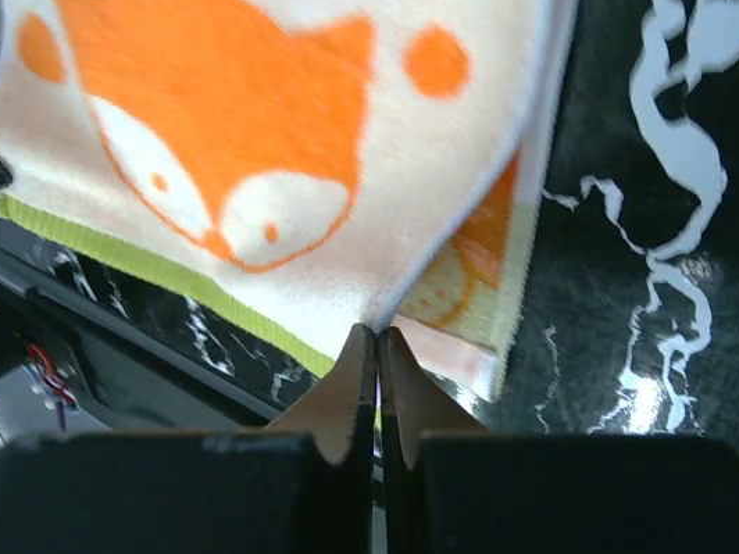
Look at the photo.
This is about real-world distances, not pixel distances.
Measure how far the spot at pixel <89, 397> and the spot at pixel <221, 413> are from each other. Round it. Answer: ~0.20 m
Please give distance of the spot at pixel <295, 150> from the spot at pixel <382, 145>. Round it. Answer: ~0.04 m
I'm trying to figure out if the spot at pixel <306, 418> or the spot at pixel <89, 397> is closer to the camera. Which? Answer: the spot at pixel <306, 418>
What is the depth value of the spot at pixel <382, 145>? Round it. Answer: ~0.16 m
